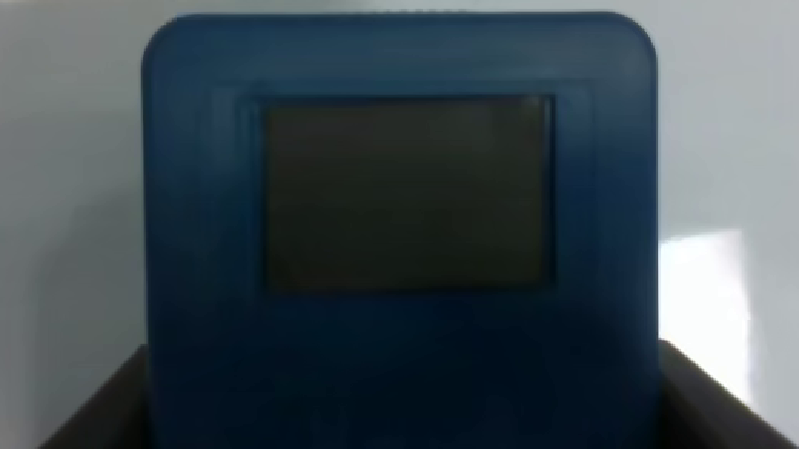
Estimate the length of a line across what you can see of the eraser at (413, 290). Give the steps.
Physical span: about 5.7 cm
Endpoints: (147, 292), (654, 289)
Span in pixels = sqrt((654 - 147)^2 + (292 - 289)^2) = 507 px
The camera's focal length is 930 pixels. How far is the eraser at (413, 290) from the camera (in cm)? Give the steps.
Distance from the camera = focal length * physical span / span in pixels = 930 * 5.7 / 507 = 10.5 cm
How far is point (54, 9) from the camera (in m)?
0.163
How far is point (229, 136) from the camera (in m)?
0.103
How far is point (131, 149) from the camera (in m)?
0.166
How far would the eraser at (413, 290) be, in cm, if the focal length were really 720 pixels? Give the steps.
Distance from the camera = focal length * physical span / span in pixels = 720 * 5.7 / 507 = 8.1 cm
